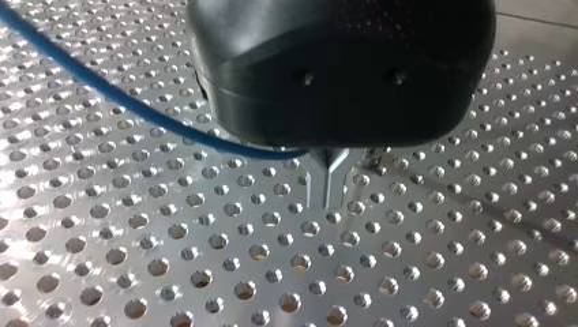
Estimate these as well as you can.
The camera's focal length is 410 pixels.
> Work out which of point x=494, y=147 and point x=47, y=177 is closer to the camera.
point x=47, y=177
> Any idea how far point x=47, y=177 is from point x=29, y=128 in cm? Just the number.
4
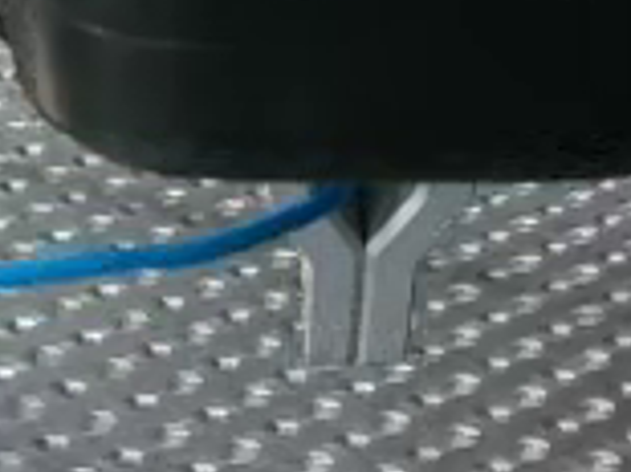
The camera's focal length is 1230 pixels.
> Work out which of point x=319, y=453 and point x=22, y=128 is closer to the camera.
point x=319, y=453
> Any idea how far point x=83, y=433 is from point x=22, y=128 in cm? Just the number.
14
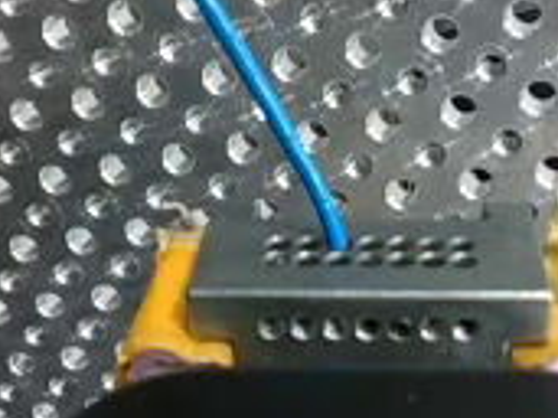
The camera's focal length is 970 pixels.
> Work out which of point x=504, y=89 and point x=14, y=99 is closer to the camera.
point x=504, y=89
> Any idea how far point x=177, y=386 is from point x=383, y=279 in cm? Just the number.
4
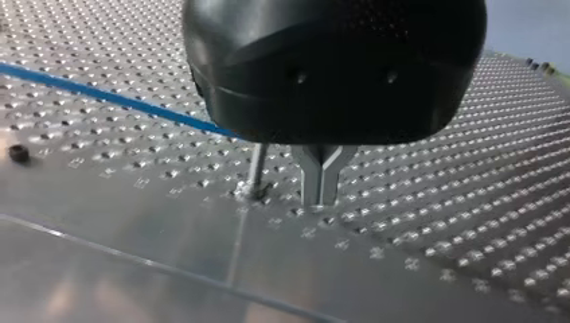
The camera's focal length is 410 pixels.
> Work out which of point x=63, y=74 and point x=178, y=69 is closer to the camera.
point x=63, y=74
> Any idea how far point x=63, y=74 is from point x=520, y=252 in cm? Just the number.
36
